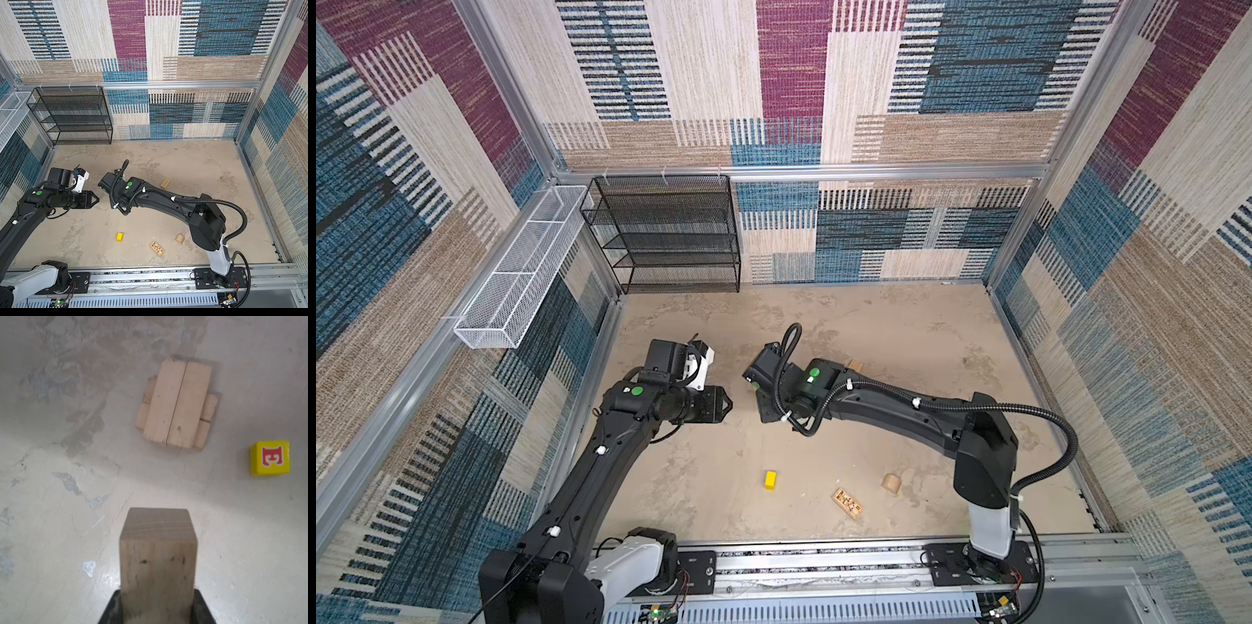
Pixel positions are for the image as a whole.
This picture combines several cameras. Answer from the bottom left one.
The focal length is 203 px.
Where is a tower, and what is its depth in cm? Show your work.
Location: (177, 406)
Edges: (144, 392), (214, 413)
Span in the image = √((214 - 144)² + (413 - 392)²) = 73 px
Real span ≈ 7.4 cm
Depth = focal length · real span / span in the image = 203 · 7.4 / 73 = 20.6 cm
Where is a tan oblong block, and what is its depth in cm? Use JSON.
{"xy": [157, 577], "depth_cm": 7.6}
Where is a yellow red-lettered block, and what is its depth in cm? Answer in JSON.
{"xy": [270, 457], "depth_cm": 18.8}
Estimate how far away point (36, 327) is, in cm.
24.9
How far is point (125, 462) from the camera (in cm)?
22.9
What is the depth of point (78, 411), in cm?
23.8
